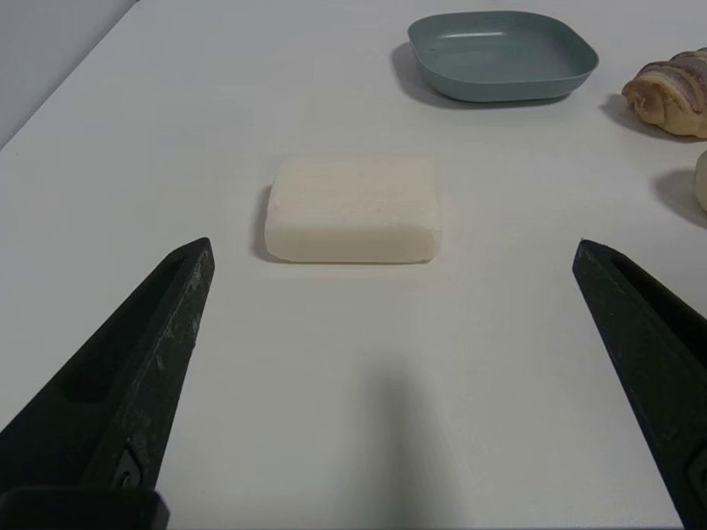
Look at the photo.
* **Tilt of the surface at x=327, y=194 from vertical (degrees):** 87
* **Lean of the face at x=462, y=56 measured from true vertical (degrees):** 82
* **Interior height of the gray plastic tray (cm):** 2.0
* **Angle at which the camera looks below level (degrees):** 45
